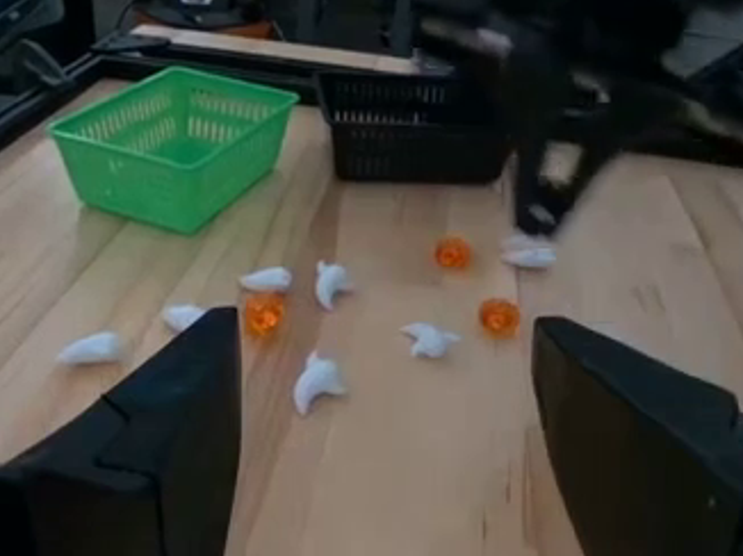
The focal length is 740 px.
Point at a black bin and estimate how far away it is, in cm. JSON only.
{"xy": [418, 133], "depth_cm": 54.4}
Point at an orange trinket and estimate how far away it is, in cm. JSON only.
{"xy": [500, 315], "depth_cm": 42.7}
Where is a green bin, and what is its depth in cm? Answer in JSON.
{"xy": [185, 142], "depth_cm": 59.2}
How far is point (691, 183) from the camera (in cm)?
62.0
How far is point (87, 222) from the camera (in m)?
0.482
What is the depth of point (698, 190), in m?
0.612
